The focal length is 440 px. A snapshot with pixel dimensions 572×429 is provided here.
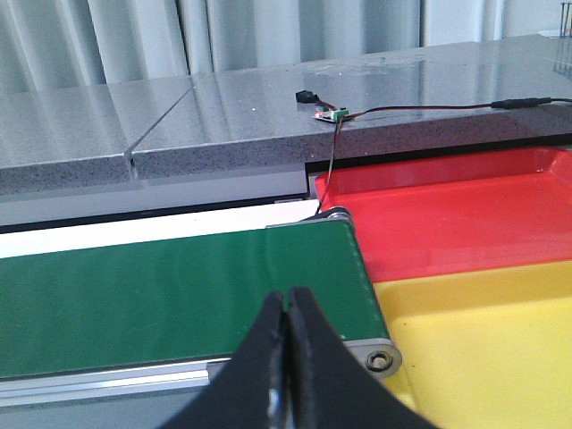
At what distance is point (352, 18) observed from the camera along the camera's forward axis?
114.3 centimetres

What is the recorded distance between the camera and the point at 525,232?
0.469 meters

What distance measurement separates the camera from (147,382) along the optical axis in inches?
10.53

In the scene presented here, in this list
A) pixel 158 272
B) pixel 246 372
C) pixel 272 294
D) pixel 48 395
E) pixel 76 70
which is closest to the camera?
pixel 246 372

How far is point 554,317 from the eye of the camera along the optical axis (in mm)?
352

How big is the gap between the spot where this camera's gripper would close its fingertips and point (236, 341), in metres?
0.168

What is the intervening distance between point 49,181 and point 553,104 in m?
0.638

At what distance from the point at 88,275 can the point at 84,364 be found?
10.4 centimetres

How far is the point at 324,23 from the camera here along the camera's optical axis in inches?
46.27

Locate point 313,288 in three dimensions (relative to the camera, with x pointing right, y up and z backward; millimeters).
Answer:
(21, -59, -310)

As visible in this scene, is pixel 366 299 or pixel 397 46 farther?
pixel 397 46

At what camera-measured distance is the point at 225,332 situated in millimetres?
282

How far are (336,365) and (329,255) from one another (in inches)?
10.59

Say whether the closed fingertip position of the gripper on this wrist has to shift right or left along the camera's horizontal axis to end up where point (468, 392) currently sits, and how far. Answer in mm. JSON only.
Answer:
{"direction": "right", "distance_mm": 122}

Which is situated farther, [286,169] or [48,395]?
[286,169]

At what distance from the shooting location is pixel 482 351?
329mm

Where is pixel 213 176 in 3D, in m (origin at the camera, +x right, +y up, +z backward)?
(-0.094, 0.037, -0.586)

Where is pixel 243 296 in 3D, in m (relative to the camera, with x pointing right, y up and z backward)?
(-0.028, -0.065, -0.311)

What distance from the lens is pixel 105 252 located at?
1.277 feet

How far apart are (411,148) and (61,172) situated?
17.65 inches

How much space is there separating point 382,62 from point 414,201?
1.712ft

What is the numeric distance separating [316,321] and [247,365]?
0.068ft

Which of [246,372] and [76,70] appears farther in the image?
[76,70]

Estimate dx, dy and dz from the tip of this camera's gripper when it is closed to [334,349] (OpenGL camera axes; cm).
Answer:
(0.7, 0.5, 3.4)

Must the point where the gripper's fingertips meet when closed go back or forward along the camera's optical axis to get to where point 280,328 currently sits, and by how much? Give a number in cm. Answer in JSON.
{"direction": "back", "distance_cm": 2.6}

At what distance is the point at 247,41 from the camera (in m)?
1.174

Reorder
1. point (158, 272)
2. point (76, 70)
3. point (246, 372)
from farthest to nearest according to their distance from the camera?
point (76, 70) > point (158, 272) > point (246, 372)
